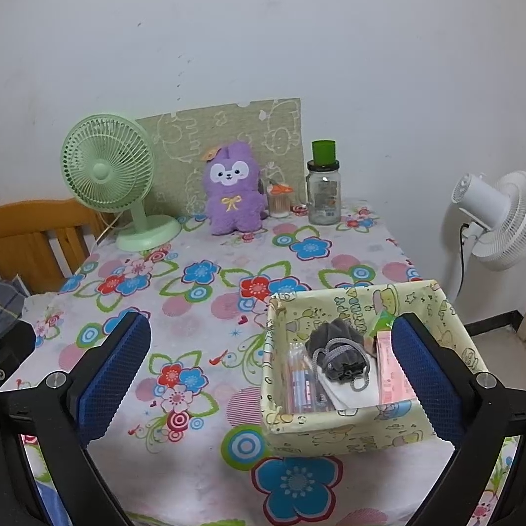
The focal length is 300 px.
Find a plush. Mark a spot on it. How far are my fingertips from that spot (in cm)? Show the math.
Where the fingertips would meet: at (272, 313), depth ≈ 12.9 cm
Plush: at (235, 202), depth ≈ 67.1 cm
Forward = object depth - fingertip depth = 67.1 - 12.9 = 54.2 cm
Right of the fingertips ≈ -7.7 cm
Down from the fingertips ≈ -9.7 cm
Total distance = √(forward² + right² + down²) = √(54.2² + (-7.7)² + (-9.7)²) = 55.6 cm
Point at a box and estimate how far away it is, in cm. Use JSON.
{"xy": [293, 314], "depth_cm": 33.1}
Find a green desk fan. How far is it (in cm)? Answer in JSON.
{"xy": [106, 151], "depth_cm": 51.7}
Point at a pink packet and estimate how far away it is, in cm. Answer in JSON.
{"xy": [394, 385], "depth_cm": 23.9}
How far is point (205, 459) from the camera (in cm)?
23.9
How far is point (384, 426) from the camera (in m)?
0.194
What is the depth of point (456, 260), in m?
0.907
